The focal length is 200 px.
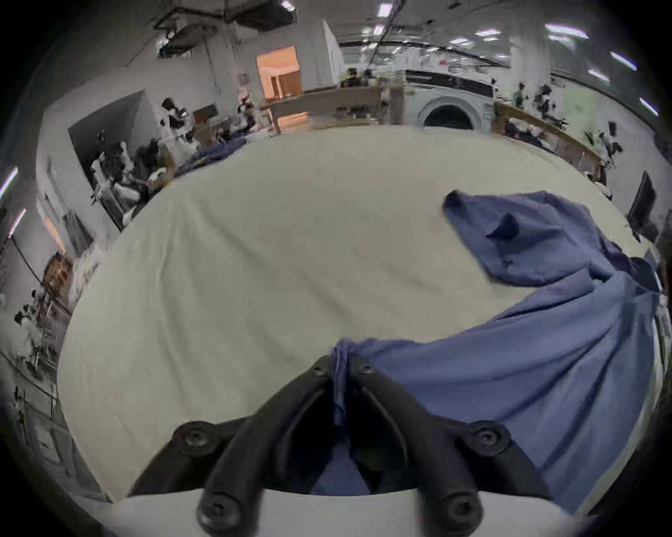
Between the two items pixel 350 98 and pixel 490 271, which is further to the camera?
pixel 350 98

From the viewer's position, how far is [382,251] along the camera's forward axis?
0.196 m

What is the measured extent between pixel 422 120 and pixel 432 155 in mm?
861

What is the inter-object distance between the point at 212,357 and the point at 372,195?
0.890 feet

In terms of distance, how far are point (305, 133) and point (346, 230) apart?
2.113 feet

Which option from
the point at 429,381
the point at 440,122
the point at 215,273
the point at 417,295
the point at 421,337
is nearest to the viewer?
the point at 429,381

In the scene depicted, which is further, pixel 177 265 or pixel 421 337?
pixel 177 265

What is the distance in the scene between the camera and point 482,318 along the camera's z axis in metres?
0.136

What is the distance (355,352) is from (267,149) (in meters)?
0.659

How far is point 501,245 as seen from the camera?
144mm

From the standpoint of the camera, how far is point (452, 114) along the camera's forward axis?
0.817 meters

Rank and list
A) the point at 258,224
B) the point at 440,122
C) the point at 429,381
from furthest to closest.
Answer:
the point at 440,122
the point at 258,224
the point at 429,381

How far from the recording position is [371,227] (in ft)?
0.724

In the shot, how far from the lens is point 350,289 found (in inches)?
6.80

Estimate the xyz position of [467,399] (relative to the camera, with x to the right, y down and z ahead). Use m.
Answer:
(0.073, 0.073, 0.080)

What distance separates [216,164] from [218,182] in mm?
245

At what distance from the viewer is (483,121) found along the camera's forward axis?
77.6cm

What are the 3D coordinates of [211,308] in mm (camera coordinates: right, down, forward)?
(-128, 41, 176)

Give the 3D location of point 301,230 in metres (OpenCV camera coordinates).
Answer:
(-0.042, -0.045, 0.232)

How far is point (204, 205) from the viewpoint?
33.5cm

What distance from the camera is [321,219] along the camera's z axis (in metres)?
0.242

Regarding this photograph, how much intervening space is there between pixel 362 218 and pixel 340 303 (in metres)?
0.116

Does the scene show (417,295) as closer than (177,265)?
Yes
